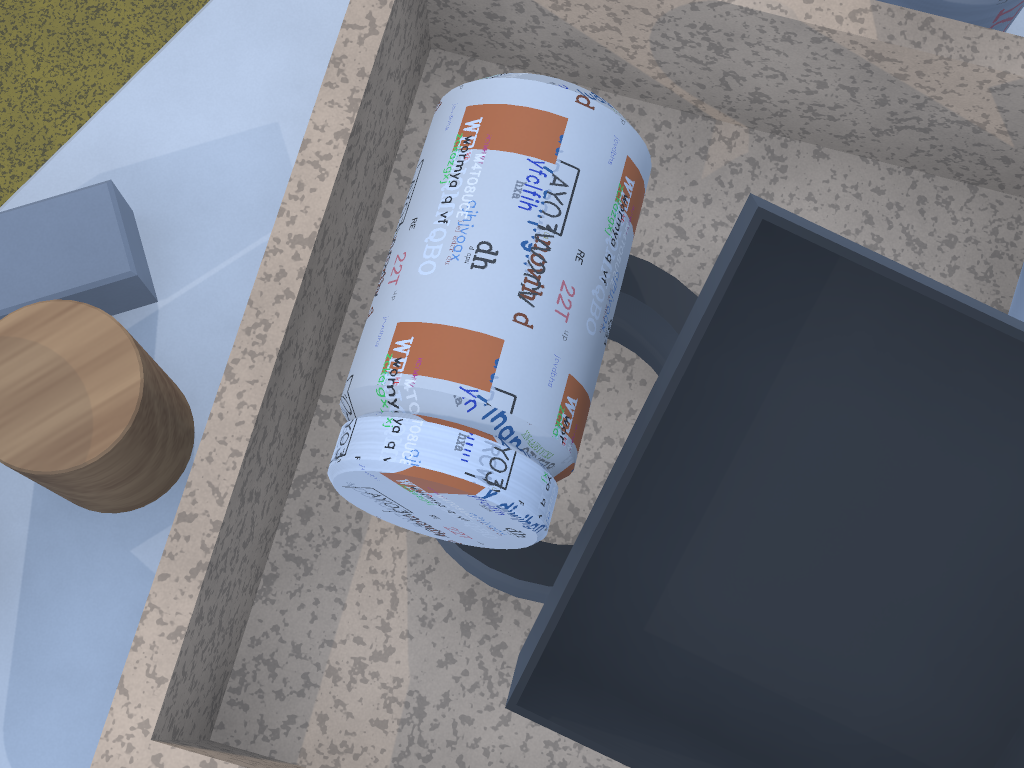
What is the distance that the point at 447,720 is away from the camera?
413 millimetres

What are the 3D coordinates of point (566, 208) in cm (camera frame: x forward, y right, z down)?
(33.9, 1.3, -4.3)

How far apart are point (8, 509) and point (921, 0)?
1.036 ft

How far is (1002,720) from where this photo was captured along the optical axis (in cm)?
36.7

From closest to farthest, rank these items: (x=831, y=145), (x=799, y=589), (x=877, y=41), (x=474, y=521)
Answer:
(x=474, y=521), (x=799, y=589), (x=877, y=41), (x=831, y=145)

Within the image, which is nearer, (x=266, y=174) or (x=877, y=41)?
(x=877, y=41)

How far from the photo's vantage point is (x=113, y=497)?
408 mm

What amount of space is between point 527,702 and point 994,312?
0.493 feet

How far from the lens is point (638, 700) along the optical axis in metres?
0.38

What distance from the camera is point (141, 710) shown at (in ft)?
1.12

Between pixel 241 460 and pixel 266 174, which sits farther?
pixel 266 174

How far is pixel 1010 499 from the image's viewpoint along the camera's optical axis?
35.3 cm

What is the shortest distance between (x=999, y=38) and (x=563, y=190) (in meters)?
0.14

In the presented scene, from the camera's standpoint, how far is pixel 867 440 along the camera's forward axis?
0.35 metres

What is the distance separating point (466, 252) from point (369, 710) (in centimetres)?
15.6

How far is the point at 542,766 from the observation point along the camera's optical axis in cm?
41.0

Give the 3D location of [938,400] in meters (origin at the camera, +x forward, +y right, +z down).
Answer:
(0.350, 0.108, 0.004)
